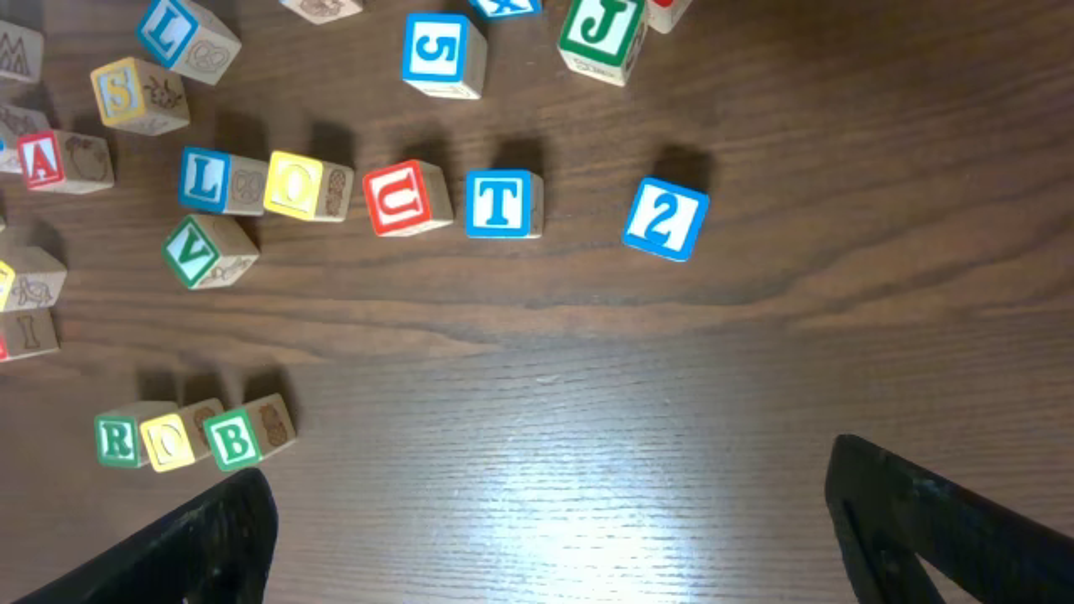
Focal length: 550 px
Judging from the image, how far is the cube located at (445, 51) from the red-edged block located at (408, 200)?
0.07 m
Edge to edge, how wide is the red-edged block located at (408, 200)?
0.04 m
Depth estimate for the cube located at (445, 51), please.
0.25 m
